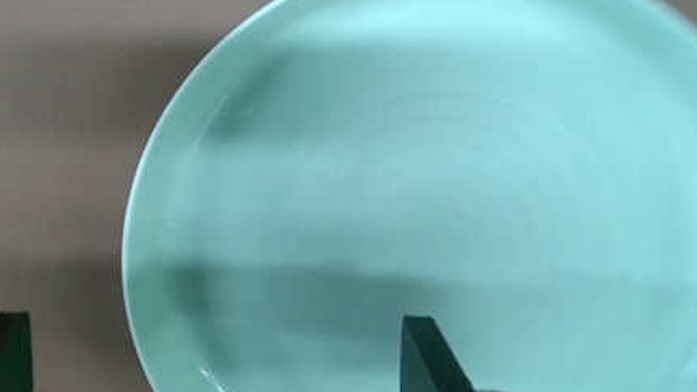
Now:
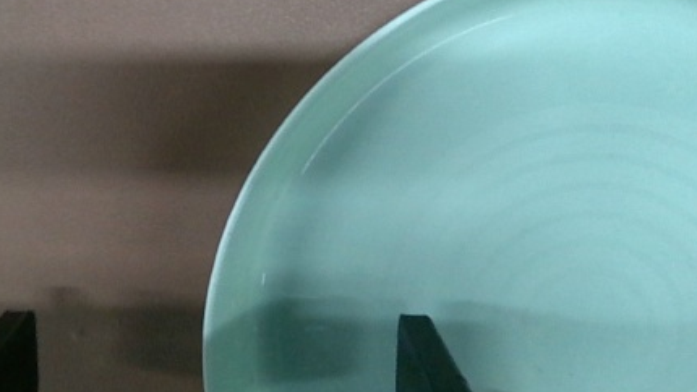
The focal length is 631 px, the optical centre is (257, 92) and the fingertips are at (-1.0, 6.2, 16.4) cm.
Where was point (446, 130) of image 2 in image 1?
[317, 97]
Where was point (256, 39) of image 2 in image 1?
[172, 19]
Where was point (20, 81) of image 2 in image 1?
out of view
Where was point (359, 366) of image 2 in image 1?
[256, 303]
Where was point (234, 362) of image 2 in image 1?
[150, 296]
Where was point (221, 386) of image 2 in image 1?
[142, 315]
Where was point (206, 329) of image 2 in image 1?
[124, 267]
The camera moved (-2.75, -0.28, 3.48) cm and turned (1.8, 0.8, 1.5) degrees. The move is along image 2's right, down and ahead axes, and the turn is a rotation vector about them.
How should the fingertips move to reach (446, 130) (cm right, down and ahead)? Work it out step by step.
In image 1: (317, 97)
Lens distortion: small
With the camera's turn undone = (317, 97) rotated by (-1.8, -0.8, -1.5) degrees = (309, 115)
Shift in x = 309 - 446 = -137 px
Pixels from centre = 309 - 257 = 52 px
Depth = (focal length * move right - pixels from centre * move ahead) / shift = (631 * (-2.75) - 52 * 3.48) / (-137) = (-1735.25 - 180.96) / (-137) = -1916.21 / (-137) = 14.0 cm
Right of the camera = (x - centre x) * depth / focal length = (446 - 257) * 14.0 / 631 = 4.2 cm
Down from the camera = (y - centre y) * depth / focal length = (130 - 92) * 14.0 / 631 = 0.8 cm
Offset = (right, down, depth) - fingertips = (4.2, 0.8, 14.0) - (-1.0, 6.2, 16.4) = (5.2, -5.4, -2.4) cm
Between the fingers? no
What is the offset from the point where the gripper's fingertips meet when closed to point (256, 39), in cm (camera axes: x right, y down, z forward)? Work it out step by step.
In image 1: (172, 19)
Lens distortion: small
With the camera's turn undone = (172, 19) rotated by (-1.8, -0.8, -1.5) degrees = (162, 41)
Shift in x = 162 - 256 = -94 px
Pixels from centre = 162 - 257 = -95 px
Depth = (focal length * move right - pixels from centre * move ahead) / shift = (631 * (-2.75) - (-95) * 3.48) / (-94) = (-1735.25 - (-330.6)) / (-94) = -1404.65 / (-94) = 14.9 cm
Right of the camera = (x - centre x) * depth / focal length = (256 - 257) * 14.9 / 631 = 0.0 cm
Down from the camera = (y - centre y) * depth / focal length = (39 - 92) * 14.9 / 631 = -1.3 cm
Offset = (right, down, depth) - fingertips = (0.0, -1.3, 14.9) - (-1.0, 6.2, 16.4) = (1.0, -7.5, -1.5) cm
Between the fingers? no
